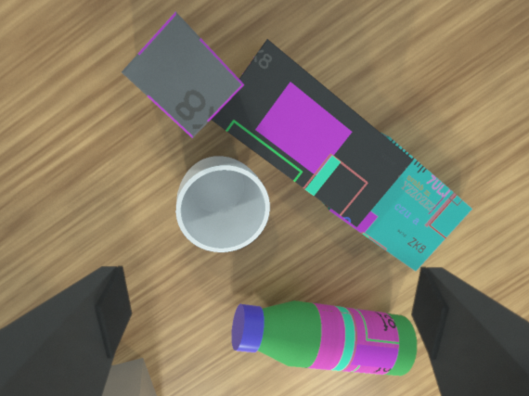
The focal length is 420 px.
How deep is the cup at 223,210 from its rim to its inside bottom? About 3.7 cm.
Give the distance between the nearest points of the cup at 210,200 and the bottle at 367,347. About 5.5 cm.
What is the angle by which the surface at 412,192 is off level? About 0°.
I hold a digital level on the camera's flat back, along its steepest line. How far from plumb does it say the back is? About 66°.
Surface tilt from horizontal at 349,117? About 9°.
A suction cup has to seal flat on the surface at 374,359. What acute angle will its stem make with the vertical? About 4°.
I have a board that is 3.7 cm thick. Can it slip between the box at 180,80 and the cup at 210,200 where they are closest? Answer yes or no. No.
